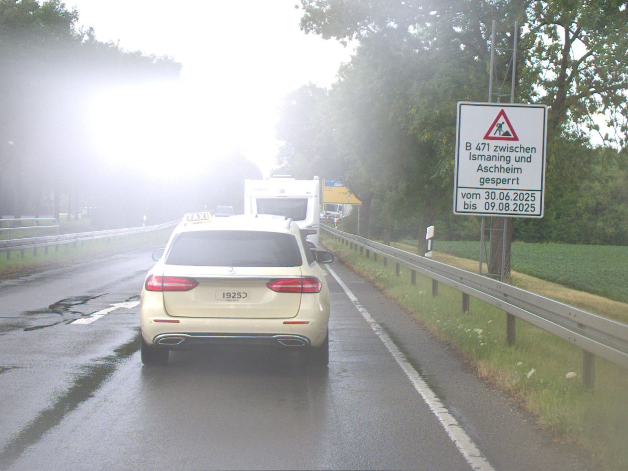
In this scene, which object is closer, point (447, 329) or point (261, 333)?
point (261, 333)

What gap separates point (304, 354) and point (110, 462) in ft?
14.3

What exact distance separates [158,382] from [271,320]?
1147 millimetres

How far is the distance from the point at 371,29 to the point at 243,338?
28.4 m

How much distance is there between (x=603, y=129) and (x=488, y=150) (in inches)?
190

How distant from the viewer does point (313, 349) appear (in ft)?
39.9

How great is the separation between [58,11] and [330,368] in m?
64.8

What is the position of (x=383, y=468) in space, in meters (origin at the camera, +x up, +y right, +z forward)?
(-1.39, 0.42, 8.08)

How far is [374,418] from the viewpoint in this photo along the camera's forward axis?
10111mm

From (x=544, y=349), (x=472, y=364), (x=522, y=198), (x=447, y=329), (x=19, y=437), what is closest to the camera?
(x=19, y=437)

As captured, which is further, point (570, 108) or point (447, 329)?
point (570, 108)

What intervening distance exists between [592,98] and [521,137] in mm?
3812

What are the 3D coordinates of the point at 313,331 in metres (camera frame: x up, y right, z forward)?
(-0.86, 0.00, 12.16)

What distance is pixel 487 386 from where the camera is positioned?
1193cm

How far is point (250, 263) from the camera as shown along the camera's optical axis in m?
12.2

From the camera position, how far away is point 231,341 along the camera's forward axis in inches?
474

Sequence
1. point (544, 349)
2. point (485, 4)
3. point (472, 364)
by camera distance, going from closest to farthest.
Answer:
point (472, 364), point (544, 349), point (485, 4)

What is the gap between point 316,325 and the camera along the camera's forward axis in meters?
12.1

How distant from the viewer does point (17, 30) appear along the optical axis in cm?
6505

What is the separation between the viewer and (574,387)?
11.0m

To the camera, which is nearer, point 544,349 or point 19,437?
point 19,437

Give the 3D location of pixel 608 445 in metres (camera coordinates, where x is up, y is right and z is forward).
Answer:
(-1.33, 1.88, 8.59)

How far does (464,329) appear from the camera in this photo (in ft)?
53.0
